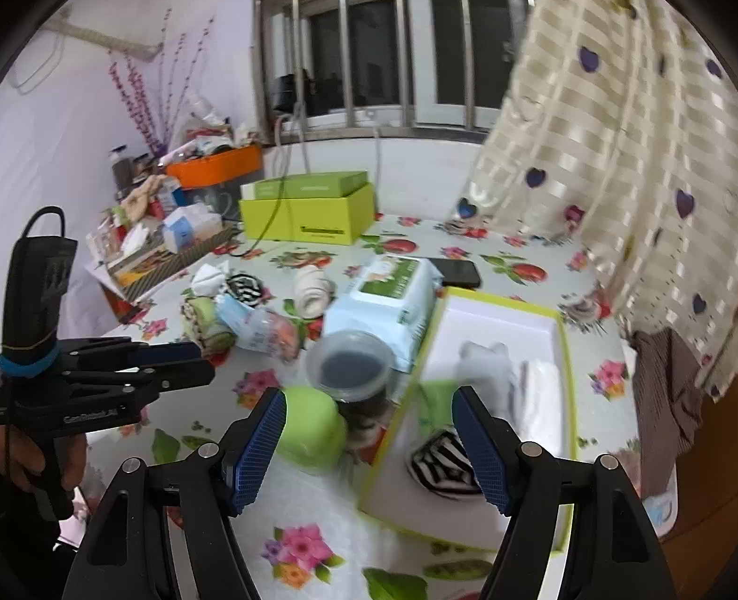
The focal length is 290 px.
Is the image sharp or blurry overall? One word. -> Blurry
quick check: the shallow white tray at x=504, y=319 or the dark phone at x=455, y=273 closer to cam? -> The shallow white tray.
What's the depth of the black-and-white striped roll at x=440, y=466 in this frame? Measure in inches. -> 7.1 inches.
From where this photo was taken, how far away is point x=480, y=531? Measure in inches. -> 5.9 inches.
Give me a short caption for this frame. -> Gripper over a cluttered floral-covered table
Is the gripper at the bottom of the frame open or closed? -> It's open, with a wide gap between the two fingers.
